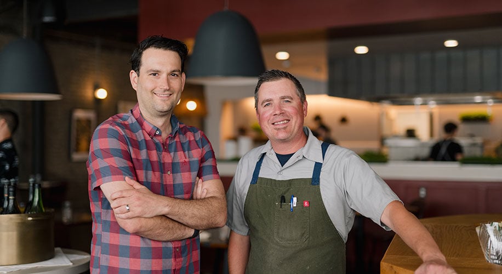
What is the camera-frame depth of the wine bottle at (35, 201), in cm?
296.1
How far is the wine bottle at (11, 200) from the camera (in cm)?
284.2
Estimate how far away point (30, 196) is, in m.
2.957
